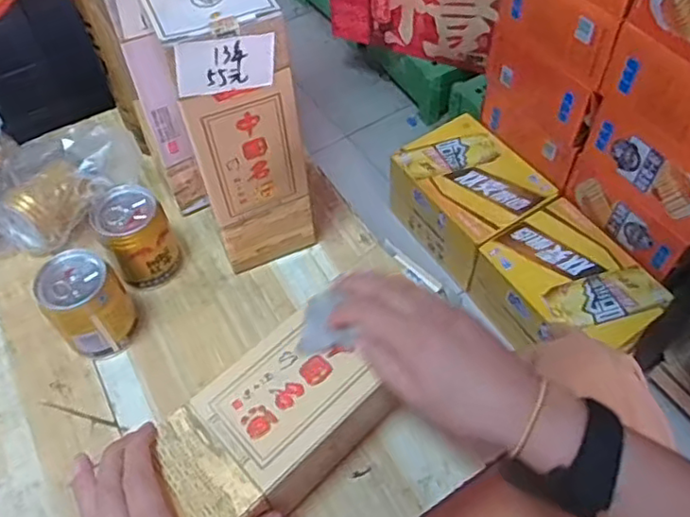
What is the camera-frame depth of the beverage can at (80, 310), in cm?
54.3
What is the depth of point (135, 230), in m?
0.565
